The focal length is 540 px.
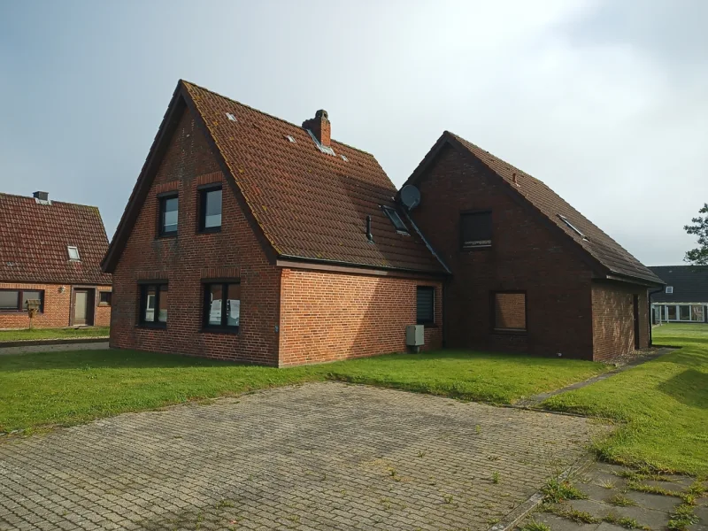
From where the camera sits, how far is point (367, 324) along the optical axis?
15.2 meters

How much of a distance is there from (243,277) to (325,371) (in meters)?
3.26

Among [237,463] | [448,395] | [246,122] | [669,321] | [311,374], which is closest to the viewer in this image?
[237,463]

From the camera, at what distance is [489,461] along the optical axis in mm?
6004

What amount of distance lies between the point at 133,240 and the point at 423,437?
526 inches

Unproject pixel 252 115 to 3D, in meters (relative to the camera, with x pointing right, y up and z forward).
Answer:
(-3.29, 4.88, 17.56)

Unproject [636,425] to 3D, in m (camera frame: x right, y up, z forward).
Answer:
(4.03, -2.28, 7.70)

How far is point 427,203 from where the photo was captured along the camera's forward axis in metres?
19.8

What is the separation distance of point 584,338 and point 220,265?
10.7 meters

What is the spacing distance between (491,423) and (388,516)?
12.7 feet

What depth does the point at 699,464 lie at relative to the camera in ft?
19.4

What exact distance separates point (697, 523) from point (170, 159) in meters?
15.6

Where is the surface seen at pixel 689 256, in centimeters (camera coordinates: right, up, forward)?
(2008, 56, 3231)

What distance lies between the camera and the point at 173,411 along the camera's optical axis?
8.40 metres

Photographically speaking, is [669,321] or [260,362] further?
[669,321]

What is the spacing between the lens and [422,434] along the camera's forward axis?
7.20m

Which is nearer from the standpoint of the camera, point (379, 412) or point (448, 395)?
point (379, 412)

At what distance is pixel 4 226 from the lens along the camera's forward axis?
28.0 m

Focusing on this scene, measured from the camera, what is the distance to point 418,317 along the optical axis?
17.6 m

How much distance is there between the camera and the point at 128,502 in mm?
4680

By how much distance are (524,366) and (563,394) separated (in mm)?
3850

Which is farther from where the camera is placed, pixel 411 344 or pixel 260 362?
pixel 411 344

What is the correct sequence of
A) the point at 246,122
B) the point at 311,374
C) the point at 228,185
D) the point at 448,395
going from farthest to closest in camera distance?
1. the point at 246,122
2. the point at 228,185
3. the point at 311,374
4. the point at 448,395
